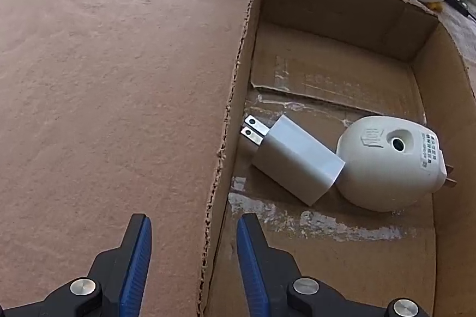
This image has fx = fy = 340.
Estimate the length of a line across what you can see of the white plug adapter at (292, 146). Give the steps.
True span: about 3.3 cm
Endpoints: (270, 176), (305, 130)
Apparent span = sqrt((305 - 270)^2 + (176 - 130)^2) = 58 px
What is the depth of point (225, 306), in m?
0.161
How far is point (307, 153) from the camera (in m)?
0.173
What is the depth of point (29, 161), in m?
0.205
